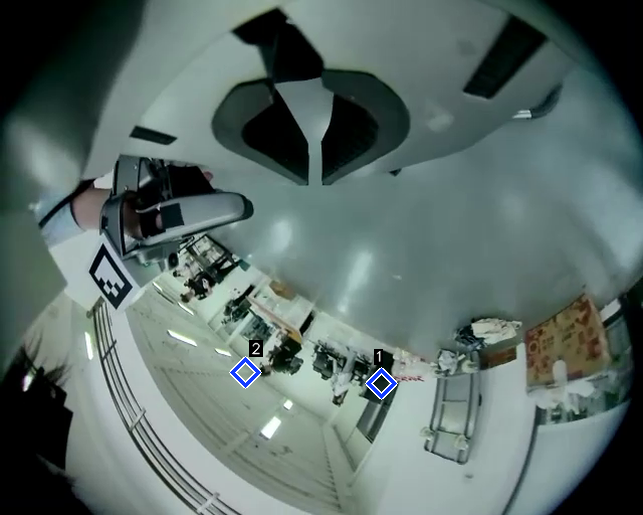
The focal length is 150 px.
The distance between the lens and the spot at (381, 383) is 2.33 meters.
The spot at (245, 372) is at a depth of 4.88 meters.
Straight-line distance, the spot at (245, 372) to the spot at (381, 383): 5.21 meters.
